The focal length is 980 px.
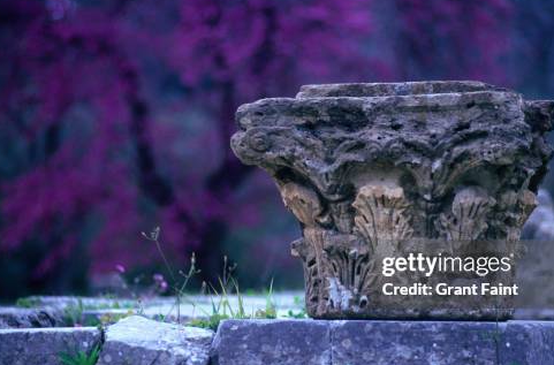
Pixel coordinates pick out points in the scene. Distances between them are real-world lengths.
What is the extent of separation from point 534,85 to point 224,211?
6.36 m

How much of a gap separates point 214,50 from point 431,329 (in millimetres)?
7567

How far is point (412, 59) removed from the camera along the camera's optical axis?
12.2 m

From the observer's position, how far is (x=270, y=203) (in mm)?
12919

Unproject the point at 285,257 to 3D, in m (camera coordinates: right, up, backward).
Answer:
(0.11, -0.98, -12.83)

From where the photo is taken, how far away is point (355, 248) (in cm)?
432

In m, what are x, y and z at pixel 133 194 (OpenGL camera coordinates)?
(-1.65, -0.13, -11.25)

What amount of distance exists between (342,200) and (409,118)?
0.48 metres

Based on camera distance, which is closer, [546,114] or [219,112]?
[546,114]

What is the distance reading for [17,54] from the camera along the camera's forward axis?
11561mm

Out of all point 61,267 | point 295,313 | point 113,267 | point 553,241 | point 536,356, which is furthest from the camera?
point 61,267

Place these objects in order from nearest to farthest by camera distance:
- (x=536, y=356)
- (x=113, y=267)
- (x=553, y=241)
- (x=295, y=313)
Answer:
(x=536, y=356), (x=295, y=313), (x=553, y=241), (x=113, y=267)

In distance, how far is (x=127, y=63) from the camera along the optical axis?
11.3 metres

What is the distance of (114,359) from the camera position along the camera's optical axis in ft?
14.1

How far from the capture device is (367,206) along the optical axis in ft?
14.1

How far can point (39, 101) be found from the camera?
38.0ft

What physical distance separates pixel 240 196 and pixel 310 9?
234cm

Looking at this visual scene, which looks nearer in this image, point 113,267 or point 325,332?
point 325,332

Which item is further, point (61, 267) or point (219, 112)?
point (61, 267)

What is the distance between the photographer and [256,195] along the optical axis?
11.6m

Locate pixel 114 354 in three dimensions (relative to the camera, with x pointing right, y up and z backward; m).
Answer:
(-0.71, -0.76, -4.31)

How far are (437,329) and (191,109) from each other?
1024cm

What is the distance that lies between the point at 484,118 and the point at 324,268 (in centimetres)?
98
